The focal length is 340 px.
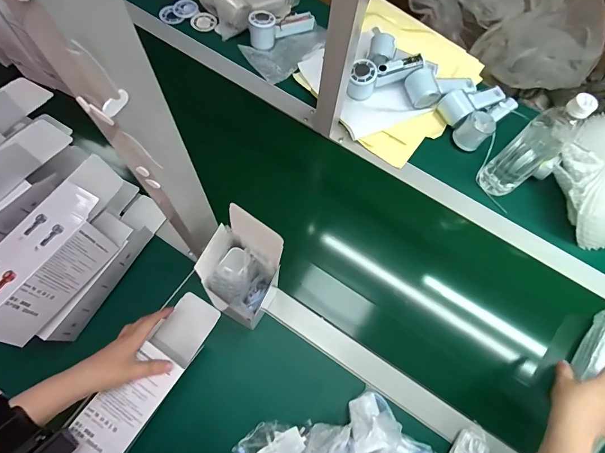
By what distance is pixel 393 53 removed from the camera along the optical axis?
69.6cm

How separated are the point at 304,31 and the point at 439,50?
0.296 m

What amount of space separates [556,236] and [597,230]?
0.304 feet

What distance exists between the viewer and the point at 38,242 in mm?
416

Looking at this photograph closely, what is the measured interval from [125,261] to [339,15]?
46.9cm

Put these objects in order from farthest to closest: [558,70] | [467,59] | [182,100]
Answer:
1. [558,70]
2. [467,59]
3. [182,100]

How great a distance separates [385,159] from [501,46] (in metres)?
1.033

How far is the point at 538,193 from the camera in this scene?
0.664 meters

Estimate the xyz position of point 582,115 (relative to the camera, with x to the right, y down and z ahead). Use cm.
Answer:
(38.7, -15.4, 46.7)

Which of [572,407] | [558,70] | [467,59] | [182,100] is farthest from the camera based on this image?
[558,70]

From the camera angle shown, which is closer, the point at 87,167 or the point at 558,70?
the point at 87,167

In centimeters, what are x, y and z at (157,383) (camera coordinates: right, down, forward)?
(-18.3, 19.9, 43.3)

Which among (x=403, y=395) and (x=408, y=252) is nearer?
(x=403, y=395)

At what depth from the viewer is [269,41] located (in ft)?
2.439

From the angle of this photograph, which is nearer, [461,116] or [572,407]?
[572,407]

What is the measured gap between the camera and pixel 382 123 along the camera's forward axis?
73.5cm

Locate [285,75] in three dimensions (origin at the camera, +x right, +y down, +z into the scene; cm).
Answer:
(-3.6, -32.1, 72.1)

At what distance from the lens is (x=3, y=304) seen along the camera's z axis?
1.258 feet

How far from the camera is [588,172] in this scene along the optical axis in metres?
0.574

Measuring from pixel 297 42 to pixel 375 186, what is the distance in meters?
0.628

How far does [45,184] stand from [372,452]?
56.3 centimetres

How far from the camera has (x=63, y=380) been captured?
379 mm

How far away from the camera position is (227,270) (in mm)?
403
